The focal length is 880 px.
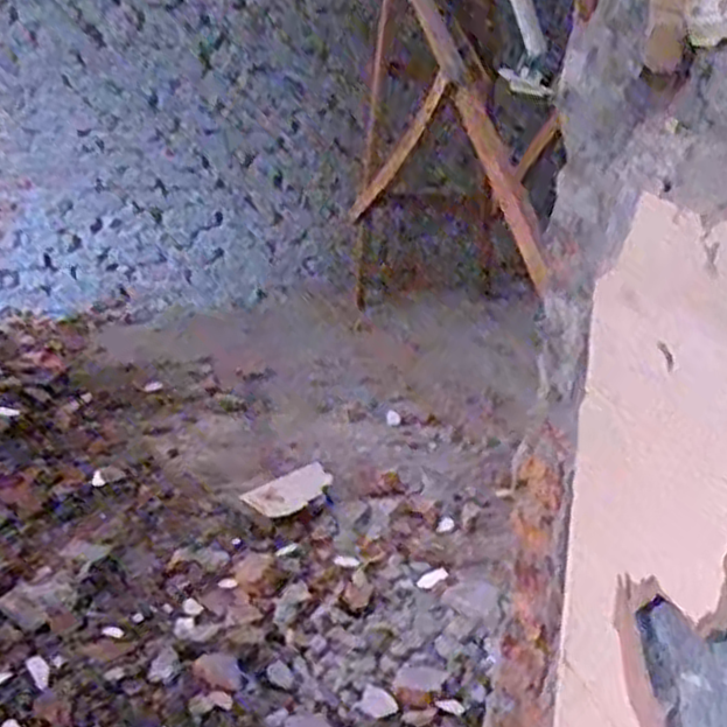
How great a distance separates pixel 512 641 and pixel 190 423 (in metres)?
1.469

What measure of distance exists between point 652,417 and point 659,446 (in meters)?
0.027

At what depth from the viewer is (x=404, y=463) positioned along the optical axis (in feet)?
7.071

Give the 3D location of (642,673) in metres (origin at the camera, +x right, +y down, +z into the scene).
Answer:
(0.267, 0.297, 0.839)

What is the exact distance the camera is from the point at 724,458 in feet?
2.207

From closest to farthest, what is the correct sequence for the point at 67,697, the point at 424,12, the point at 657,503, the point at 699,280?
the point at 699,280
the point at 657,503
the point at 67,697
the point at 424,12

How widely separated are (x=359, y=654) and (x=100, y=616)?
1.422 feet

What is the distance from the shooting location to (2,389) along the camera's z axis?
229.1 centimetres

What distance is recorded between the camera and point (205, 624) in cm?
146.6

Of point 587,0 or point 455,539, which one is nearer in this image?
point 587,0

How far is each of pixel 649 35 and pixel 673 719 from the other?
0.622 metres

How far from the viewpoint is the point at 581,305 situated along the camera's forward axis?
2.914 feet

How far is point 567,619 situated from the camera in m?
0.971

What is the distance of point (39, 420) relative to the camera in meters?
2.221

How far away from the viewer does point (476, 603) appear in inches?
59.90

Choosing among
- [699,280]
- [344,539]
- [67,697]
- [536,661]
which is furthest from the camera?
[344,539]

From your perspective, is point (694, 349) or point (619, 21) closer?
point (694, 349)

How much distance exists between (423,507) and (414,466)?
237 mm

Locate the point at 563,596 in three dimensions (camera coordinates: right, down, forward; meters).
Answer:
(0.221, 0.258, 0.973)

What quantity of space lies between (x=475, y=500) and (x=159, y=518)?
2.218ft

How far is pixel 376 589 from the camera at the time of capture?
1.576m

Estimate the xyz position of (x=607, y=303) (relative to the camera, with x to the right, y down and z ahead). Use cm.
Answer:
(23.0, -5.6, 82.6)

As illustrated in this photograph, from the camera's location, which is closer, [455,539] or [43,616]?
[43,616]
